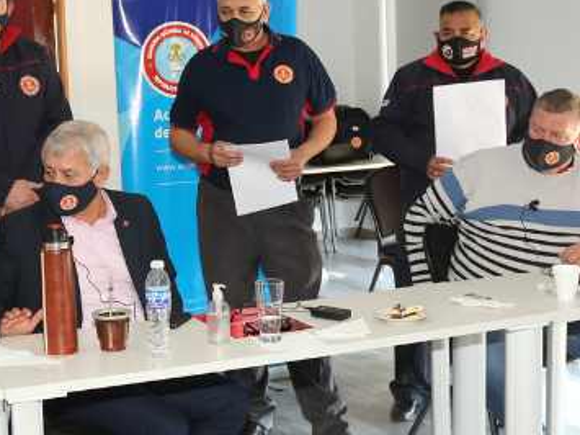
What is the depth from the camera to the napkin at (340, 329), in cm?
255.7
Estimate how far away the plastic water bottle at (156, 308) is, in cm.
240.6
